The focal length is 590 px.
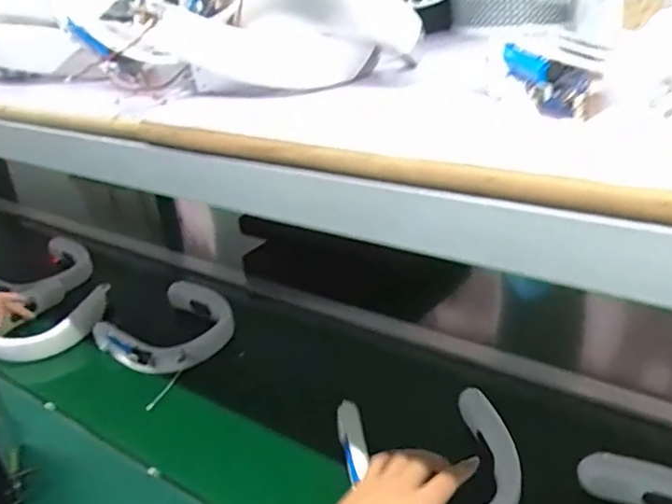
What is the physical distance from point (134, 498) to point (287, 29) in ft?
1.913

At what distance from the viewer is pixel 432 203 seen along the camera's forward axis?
34.3 cm

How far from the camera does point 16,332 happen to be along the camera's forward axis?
108.8 centimetres

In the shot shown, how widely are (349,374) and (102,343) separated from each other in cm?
57.1

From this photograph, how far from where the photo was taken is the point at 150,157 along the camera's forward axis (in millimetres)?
492

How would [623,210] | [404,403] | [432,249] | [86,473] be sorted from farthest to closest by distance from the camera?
[404,403]
[86,473]
[432,249]
[623,210]

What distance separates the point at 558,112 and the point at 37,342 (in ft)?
3.186

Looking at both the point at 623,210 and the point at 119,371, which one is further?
the point at 119,371

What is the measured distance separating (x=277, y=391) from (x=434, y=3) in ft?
2.963

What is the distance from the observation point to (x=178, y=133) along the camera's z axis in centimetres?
45.7

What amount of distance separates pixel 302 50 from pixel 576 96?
11.20 inches

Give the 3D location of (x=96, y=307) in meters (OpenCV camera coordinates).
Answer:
(-0.436, 0.101, 1.112)

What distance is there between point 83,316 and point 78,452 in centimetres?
31.9

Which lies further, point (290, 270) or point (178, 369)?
point (290, 270)

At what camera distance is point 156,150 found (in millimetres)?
484

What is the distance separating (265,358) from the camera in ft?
4.570

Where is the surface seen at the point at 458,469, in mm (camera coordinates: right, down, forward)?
(127, 225, 600)

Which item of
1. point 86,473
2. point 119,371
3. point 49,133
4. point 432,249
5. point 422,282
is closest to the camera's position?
point 432,249

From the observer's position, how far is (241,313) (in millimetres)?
1335

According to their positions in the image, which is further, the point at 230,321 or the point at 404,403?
the point at 404,403

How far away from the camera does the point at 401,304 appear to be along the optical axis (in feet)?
4.086

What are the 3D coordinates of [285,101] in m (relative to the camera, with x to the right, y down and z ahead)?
(-0.048, -0.144, 0.567)

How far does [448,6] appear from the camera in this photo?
0.948 meters
